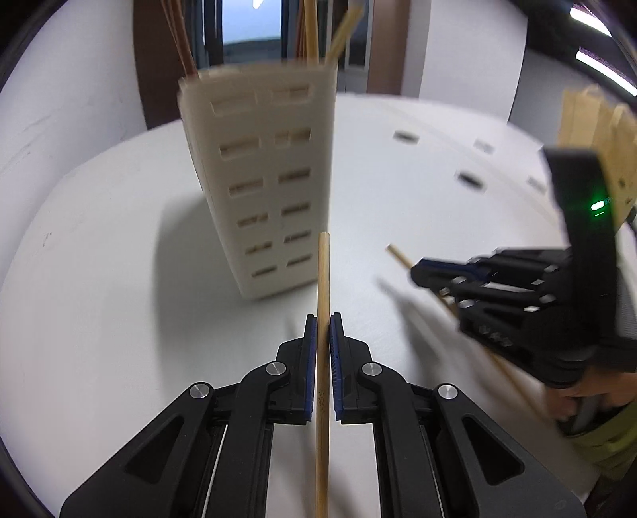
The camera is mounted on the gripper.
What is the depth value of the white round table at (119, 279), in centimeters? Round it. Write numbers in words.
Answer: Twenty-one centimetres.
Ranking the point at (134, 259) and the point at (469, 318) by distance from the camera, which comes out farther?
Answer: The point at (134, 259).
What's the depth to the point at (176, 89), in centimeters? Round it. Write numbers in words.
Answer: One hundred thirty-five centimetres.
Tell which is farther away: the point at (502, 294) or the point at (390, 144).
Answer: The point at (390, 144).
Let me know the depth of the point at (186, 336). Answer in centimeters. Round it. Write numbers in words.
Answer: Eighteen centimetres.
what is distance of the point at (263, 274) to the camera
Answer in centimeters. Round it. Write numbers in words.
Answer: Seventeen centimetres.
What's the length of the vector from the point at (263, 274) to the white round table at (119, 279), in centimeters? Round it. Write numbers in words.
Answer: Twenty centimetres.
